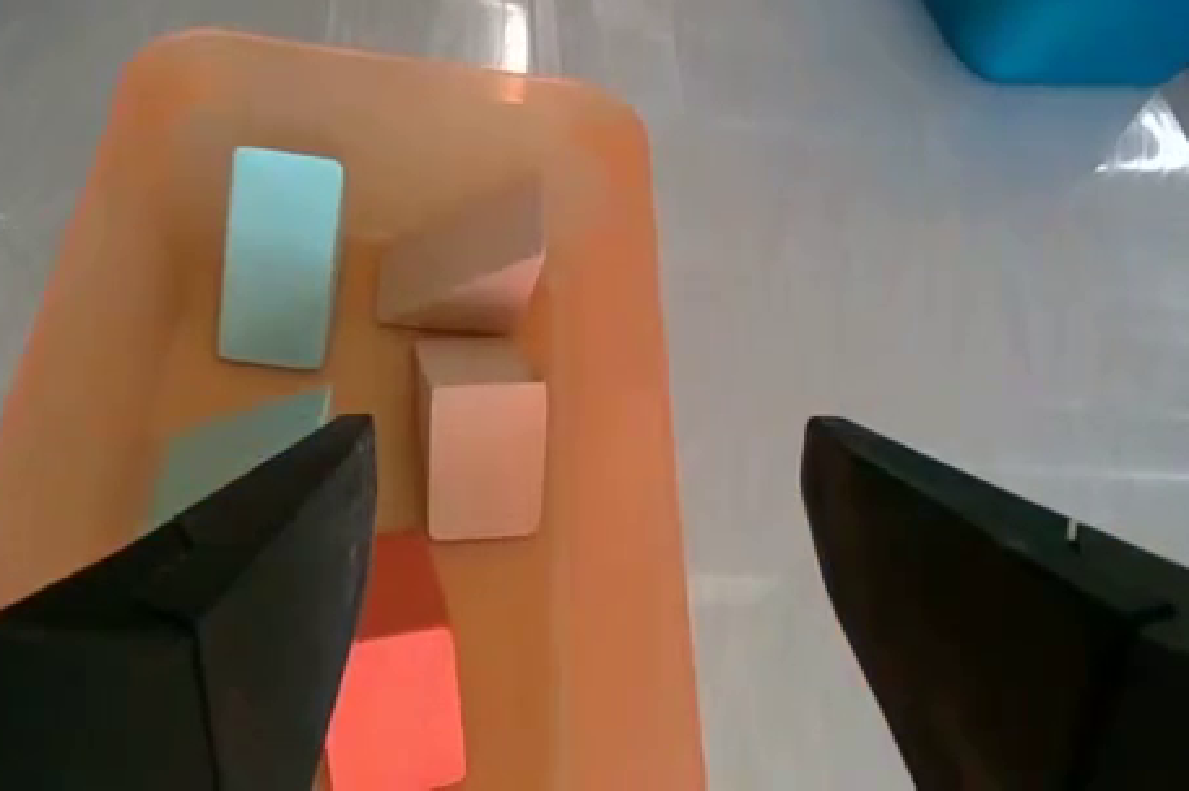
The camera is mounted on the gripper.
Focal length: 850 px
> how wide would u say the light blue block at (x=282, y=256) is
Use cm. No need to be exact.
3 centimetres
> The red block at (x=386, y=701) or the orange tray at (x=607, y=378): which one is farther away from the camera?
Farther: the orange tray
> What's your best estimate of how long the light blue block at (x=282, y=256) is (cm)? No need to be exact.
It's 6 centimetres long.
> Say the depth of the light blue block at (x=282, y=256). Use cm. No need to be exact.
I'd say 23 centimetres.
